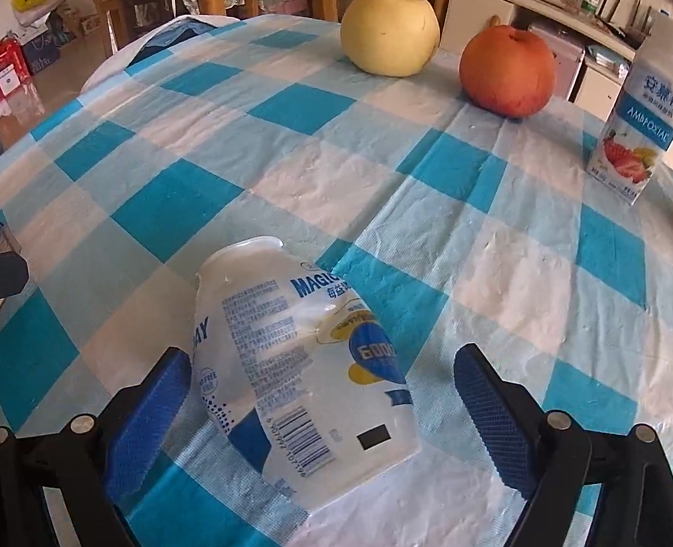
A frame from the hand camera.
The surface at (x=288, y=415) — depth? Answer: approximately 8.4 centimeters
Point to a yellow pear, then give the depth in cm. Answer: (x=391, y=30), 20.0 centimeters
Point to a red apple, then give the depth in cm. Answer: (x=509, y=69), 18.4 centimeters
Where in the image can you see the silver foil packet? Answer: not in view
